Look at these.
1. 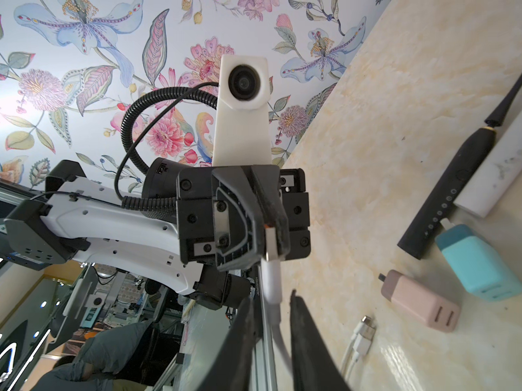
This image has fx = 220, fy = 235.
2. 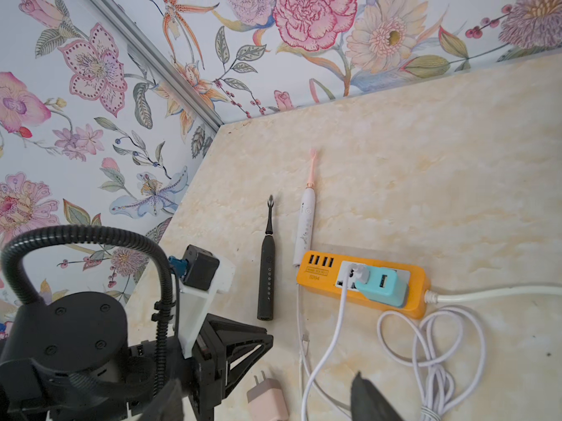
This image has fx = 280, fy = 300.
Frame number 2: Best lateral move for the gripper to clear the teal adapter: left.
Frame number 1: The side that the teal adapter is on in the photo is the right.
